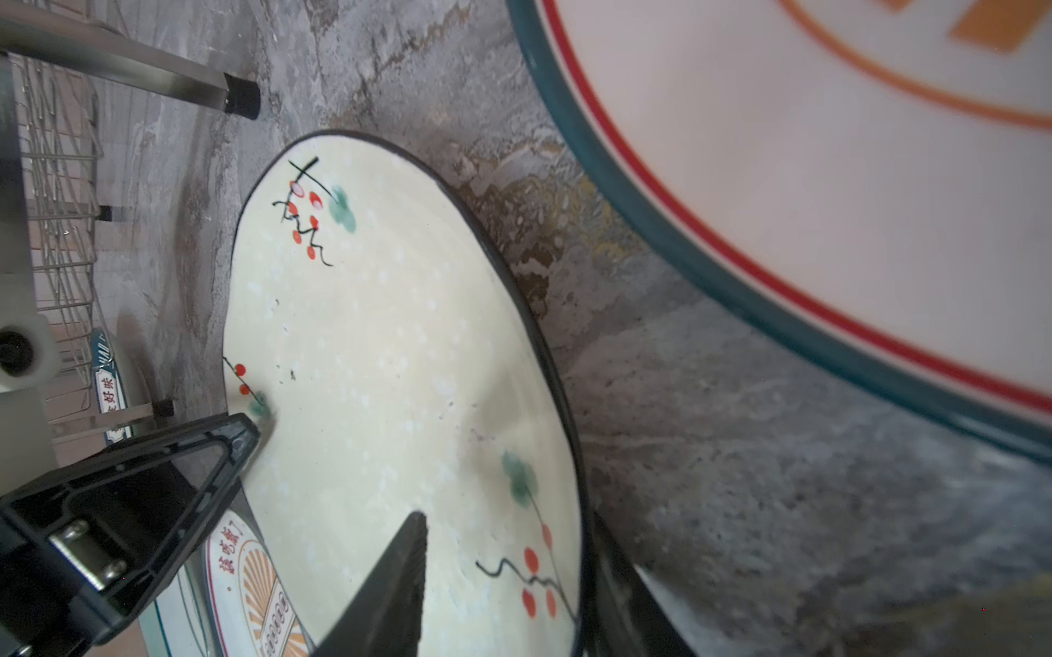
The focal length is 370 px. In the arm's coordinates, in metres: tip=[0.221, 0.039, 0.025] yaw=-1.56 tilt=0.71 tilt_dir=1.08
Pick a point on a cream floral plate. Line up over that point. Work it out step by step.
Cream floral plate: at (389, 368)
Spot straight below the gripper: (518, 522)
Gap right in the picture ~ -0.057 m
Gap up in the picture ~ 0.031 m
Picture right, in the arm's axes = (cos(yaw), sin(yaw)) = (cos(-1.56), sin(-1.56)) = (0.011, -1.000)
Picture up, in the arm's axes = (-sin(yaw), cos(yaw)) = (1.000, 0.011)
Move = gap right * picture right + gap up * picture up = -0.057 * (0.011, -1.000) + 0.031 * (1.000, 0.011) = (0.030, 0.057) m
New position = tip + move = (0.221, 0.039) + (0.030, 0.057) = (0.251, 0.096) m
Distance to move = sqrt(0.030**2 + 0.057**2) = 0.064 m
Lined up already (within 0.02 m)? 0.064 >= 0.02, so no
